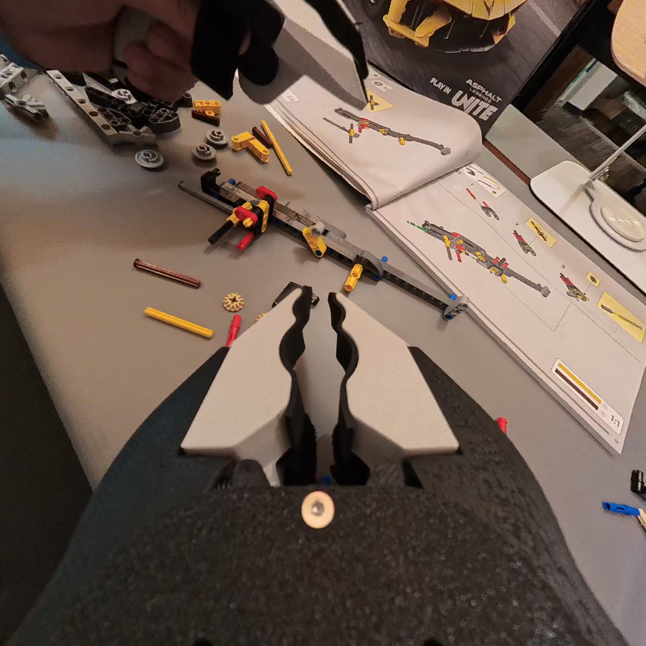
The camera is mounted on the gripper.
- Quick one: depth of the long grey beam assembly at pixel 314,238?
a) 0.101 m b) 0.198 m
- b)
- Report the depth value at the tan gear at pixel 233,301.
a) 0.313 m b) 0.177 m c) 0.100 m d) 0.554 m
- b)
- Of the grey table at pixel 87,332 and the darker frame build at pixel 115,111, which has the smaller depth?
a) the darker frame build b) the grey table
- b)
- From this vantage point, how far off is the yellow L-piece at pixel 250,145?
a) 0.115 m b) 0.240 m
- b)
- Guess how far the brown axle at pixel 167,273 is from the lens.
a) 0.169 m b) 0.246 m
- a)
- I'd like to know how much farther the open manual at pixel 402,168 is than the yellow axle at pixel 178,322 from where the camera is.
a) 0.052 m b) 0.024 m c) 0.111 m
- c)
